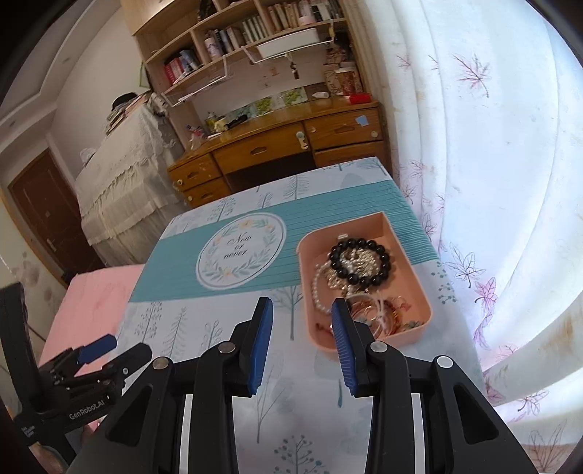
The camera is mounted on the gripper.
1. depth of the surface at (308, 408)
Approximately 20.7 centimeters.
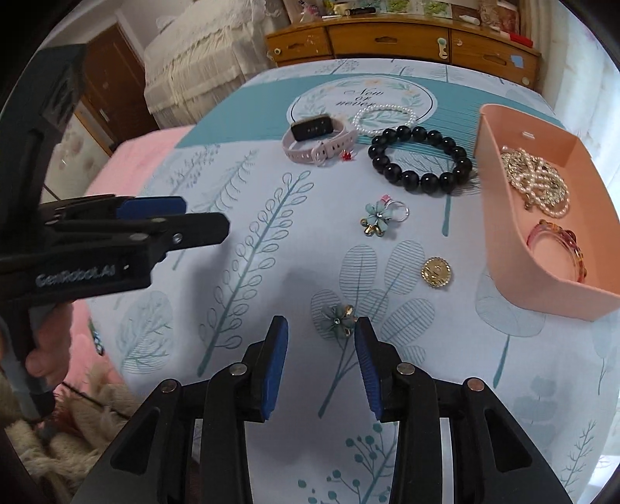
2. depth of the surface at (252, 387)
Approximately 7.2 centimeters.
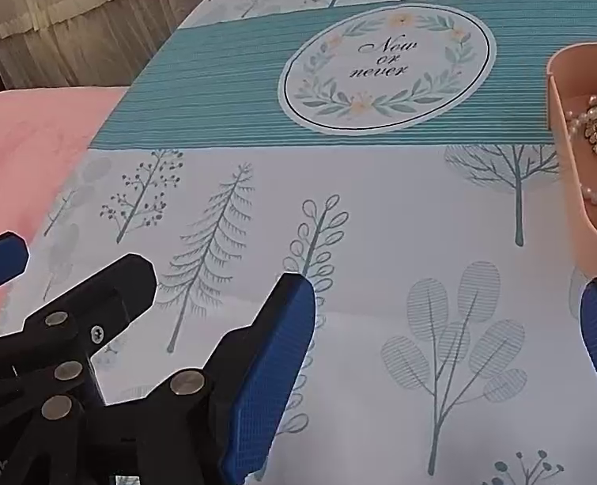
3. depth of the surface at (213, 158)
Approximately 41.9 centimeters.
